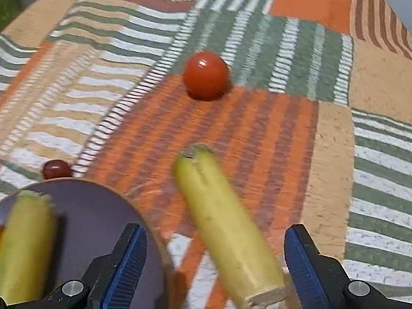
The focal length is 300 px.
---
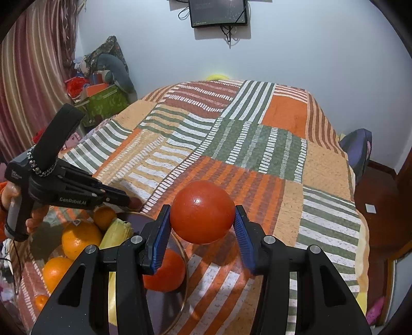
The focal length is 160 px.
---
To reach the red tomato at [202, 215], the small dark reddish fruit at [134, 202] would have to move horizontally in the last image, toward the right.
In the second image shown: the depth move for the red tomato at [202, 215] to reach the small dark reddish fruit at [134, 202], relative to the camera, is farther
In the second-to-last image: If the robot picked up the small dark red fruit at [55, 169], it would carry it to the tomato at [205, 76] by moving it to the right in the frame.
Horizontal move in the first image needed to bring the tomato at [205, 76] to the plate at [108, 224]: left.
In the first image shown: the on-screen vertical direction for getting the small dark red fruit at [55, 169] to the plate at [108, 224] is down
